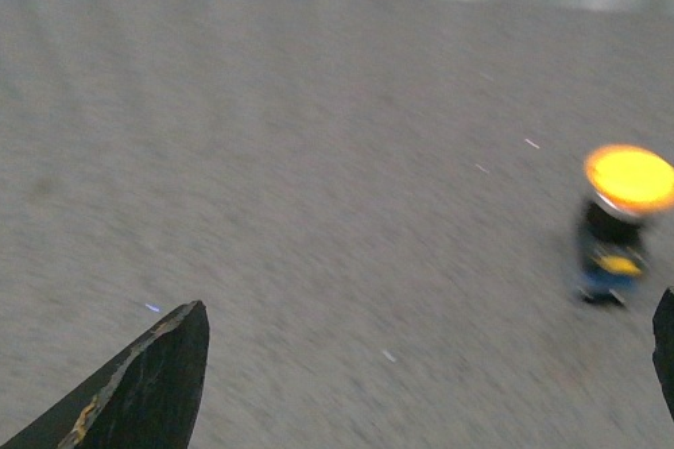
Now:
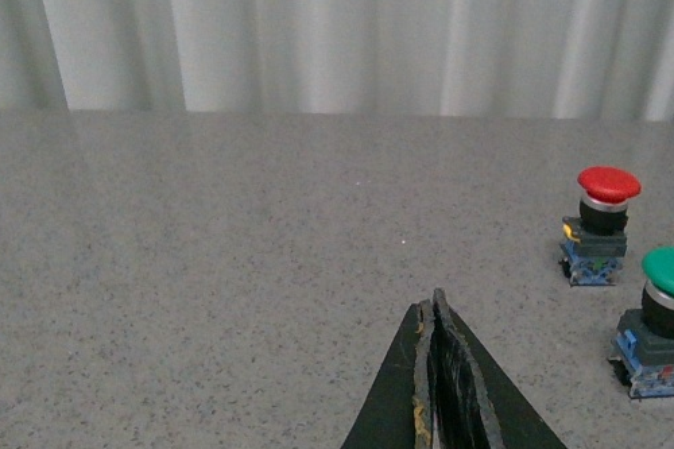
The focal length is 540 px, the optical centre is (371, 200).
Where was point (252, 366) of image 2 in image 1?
[369, 248]
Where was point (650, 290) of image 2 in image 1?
out of view
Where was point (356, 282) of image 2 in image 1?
[478, 179]
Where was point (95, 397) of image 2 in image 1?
[225, 256]
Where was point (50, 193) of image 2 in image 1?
[187, 64]
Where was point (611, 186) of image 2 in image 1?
out of view
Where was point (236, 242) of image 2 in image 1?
[359, 126]
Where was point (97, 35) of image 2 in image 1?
out of view
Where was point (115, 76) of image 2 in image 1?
out of view
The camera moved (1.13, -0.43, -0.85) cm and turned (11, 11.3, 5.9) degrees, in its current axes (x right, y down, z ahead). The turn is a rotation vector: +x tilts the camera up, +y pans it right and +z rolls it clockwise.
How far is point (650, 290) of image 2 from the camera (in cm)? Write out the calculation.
In image 1: out of view, so can't triangulate
Depth by eye ~ 27.1 cm
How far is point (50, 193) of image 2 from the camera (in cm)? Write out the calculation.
In image 1: (187, 64)
Lens distortion: small
With the camera's turn undone = (187, 64) rotated by (-11, -11.3, -5.9) degrees = (56, 189)
Disparity in x = 56 - 50 = 6 px, too small to triangulate
Depth by eye ~ 48.3 cm
